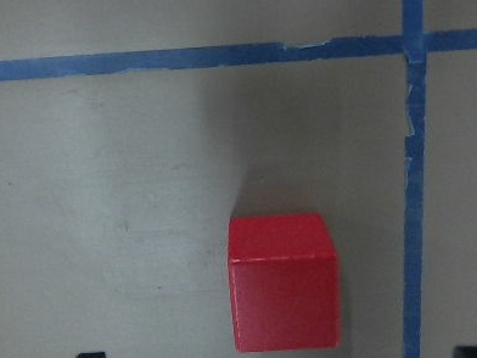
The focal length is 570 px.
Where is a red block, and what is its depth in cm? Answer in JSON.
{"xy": [284, 269], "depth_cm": 24.9}
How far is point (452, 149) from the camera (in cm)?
27.9
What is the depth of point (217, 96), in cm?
27.1
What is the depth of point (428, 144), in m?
0.278
